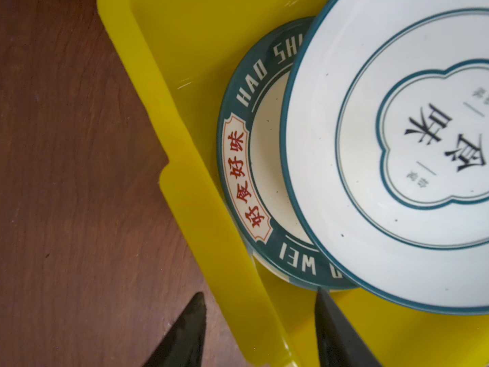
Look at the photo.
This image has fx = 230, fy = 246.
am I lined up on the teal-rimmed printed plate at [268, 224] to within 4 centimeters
yes
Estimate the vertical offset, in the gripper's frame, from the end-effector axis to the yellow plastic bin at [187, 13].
up by 4.1 inches
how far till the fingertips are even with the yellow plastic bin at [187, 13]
3.3 inches
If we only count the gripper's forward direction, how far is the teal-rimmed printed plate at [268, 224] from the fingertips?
2.8 inches
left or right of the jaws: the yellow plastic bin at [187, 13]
left
